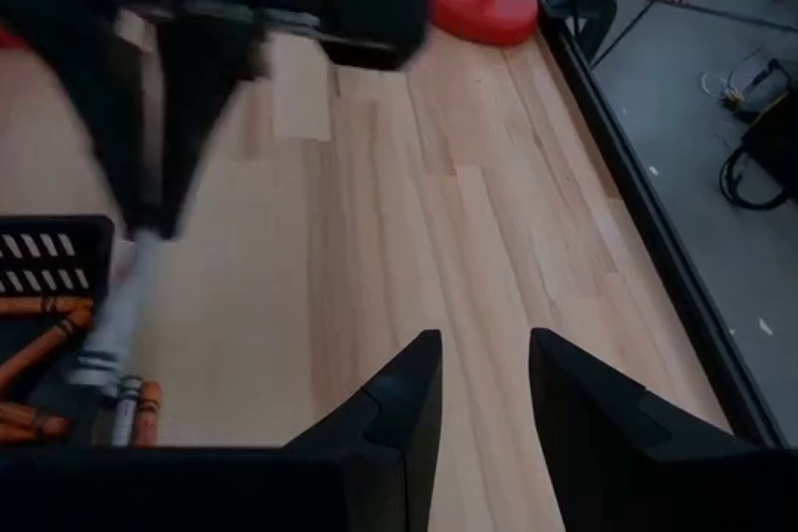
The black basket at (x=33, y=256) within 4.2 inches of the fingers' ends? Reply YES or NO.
NO
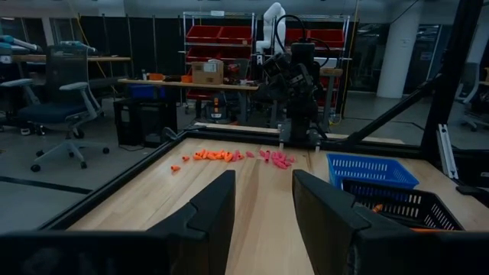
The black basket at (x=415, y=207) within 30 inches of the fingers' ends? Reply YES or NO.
YES
